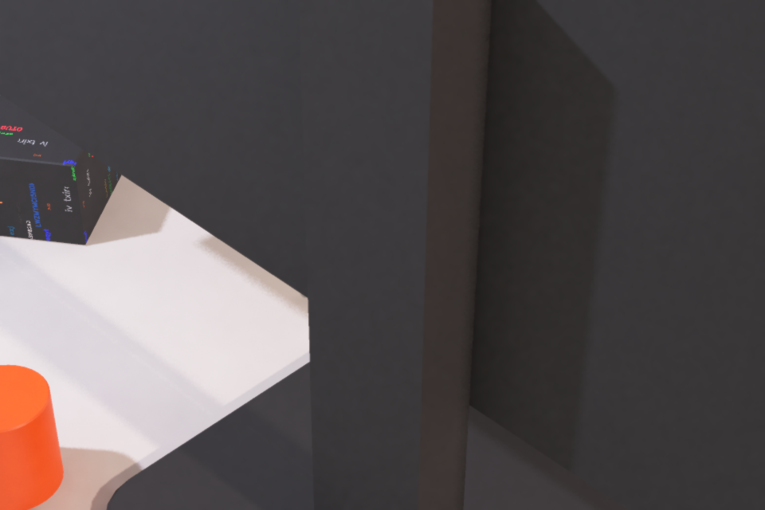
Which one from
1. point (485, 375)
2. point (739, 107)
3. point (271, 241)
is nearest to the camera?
point (739, 107)

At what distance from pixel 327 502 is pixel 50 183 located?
257 mm

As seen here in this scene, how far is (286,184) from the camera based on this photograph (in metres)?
0.577

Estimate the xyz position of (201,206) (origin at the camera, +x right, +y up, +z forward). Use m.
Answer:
(-0.072, 0.019, 0.629)

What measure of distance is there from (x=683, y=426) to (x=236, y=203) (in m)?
0.209

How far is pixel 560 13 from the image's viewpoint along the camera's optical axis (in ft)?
1.441

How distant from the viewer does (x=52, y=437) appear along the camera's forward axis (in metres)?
0.650

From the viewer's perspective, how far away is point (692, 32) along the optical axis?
40.8 cm

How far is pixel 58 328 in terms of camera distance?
2.451 feet

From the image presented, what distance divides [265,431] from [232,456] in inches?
0.79

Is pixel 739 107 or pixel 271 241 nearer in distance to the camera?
pixel 739 107

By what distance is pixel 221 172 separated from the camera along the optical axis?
0.606 meters

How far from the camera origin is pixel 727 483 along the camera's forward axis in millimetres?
476

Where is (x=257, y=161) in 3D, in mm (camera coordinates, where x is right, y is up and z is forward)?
(-46, 35, 584)

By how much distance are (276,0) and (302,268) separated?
0.365 ft

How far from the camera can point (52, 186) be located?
777mm

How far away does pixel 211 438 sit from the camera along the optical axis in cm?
67.6

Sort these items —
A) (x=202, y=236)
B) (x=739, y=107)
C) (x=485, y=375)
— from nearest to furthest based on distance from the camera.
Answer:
(x=739, y=107)
(x=485, y=375)
(x=202, y=236)

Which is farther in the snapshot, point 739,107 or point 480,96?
point 480,96

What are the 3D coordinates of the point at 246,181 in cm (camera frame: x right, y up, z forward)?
(-5.1, 2.8, 59.6)

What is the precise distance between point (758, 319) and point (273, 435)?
29.0cm

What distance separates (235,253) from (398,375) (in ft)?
0.909

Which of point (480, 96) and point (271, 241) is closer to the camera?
point (480, 96)
